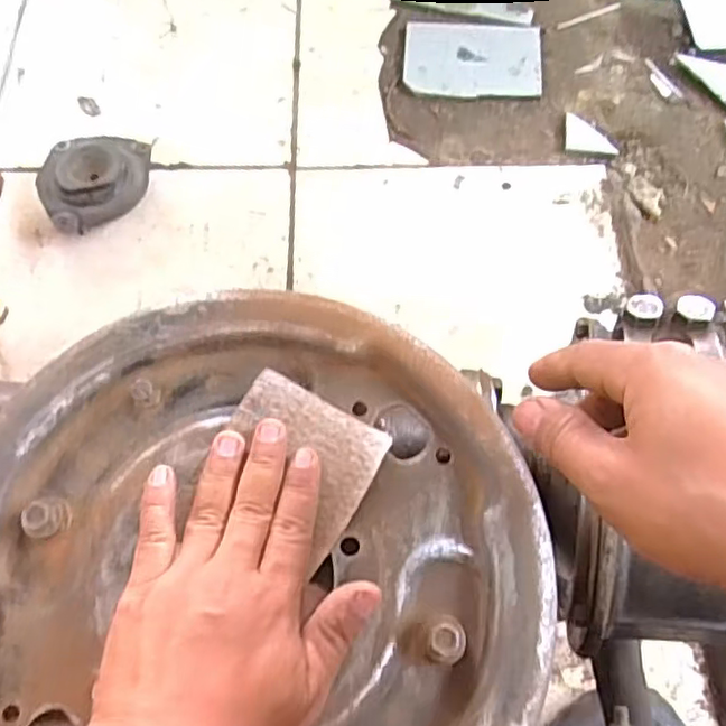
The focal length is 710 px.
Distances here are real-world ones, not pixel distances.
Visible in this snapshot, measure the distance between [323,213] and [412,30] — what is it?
0.305m

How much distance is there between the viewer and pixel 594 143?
899mm

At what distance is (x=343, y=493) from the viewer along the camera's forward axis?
0.365m

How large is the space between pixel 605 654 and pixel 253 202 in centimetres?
63.8

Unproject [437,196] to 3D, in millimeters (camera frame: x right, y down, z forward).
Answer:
(91, -204, 873)

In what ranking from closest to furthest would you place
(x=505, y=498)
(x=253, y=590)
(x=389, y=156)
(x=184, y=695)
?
(x=184, y=695)
(x=253, y=590)
(x=505, y=498)
(x=389, y=156)

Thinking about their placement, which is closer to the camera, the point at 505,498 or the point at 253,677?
the point at 253,677

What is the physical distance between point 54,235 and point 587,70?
2.343 ft

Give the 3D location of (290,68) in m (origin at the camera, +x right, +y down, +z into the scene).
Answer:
(-0.095, -0.389, 0.941)

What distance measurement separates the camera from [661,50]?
951 mm

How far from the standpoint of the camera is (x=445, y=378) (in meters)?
0.375

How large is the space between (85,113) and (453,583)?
31.93 inches

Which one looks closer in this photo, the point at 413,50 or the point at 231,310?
the point at 231,310

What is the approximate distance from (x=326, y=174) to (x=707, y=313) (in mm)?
607

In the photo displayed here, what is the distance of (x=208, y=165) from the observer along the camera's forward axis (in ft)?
2.924

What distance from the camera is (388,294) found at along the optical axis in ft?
2.697

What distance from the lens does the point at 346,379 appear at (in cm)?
38.7

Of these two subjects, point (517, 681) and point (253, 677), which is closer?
point (253, 677)

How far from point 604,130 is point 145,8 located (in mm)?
639

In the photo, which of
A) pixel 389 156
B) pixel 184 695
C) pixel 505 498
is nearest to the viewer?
pixel 184 695

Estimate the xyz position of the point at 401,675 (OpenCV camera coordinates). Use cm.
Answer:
(1.9, 15.0, 34.1)

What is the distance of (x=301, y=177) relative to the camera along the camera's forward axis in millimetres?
885

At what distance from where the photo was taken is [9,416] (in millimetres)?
373
